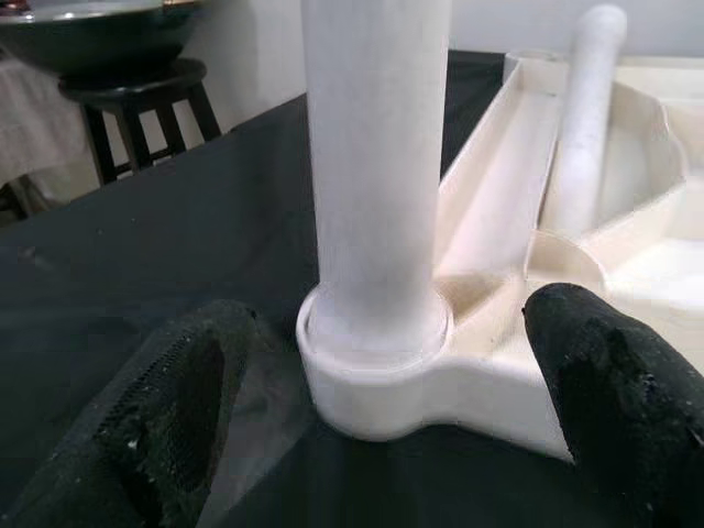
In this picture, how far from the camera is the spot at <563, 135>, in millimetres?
~268mm

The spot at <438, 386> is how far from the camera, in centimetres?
~14.0cm

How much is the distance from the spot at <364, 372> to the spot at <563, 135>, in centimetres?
~21.5cm

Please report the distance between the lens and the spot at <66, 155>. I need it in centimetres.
~100.4cm

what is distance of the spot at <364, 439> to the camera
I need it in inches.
~5.8in

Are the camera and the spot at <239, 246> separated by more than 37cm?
no

